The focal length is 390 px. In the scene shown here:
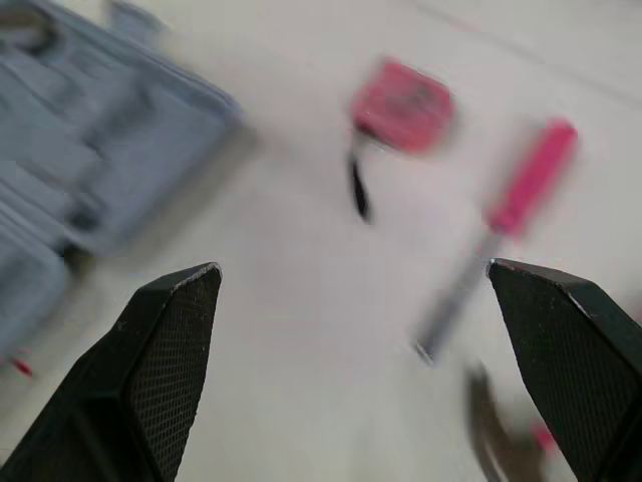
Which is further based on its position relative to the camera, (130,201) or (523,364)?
(130,201)

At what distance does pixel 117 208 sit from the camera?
0.21 m

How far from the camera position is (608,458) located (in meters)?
0.06

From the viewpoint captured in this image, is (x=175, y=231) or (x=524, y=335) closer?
(x=524, y=335)

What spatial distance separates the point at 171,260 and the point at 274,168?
0.266 ft

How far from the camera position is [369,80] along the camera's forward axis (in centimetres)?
27.8

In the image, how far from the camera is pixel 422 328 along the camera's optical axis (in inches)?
7.92

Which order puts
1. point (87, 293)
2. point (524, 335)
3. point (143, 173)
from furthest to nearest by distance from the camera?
point (143, 173), point (87, 293), point (524, 335)

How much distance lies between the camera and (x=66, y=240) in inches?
7.61

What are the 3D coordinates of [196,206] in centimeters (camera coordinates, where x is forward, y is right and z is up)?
(22.3, -7.1, 2.1)

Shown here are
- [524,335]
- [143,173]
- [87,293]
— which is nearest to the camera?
[524,335]

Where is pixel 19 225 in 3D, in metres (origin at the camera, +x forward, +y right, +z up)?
(0.195, -0.151, 0.009)

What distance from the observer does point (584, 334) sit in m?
0.07

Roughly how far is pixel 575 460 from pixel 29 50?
351 millimetres

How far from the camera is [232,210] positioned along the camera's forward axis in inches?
8.78

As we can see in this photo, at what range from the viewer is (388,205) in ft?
0.77

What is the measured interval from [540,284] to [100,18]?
13.89 inches

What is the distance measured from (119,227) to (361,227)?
0.426ft

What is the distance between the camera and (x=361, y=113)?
253mm

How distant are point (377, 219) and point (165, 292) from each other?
17.0 centimetres

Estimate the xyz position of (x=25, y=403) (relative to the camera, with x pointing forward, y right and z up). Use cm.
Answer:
(17.2, -13.1, -7.1)

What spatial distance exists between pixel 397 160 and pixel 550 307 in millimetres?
184
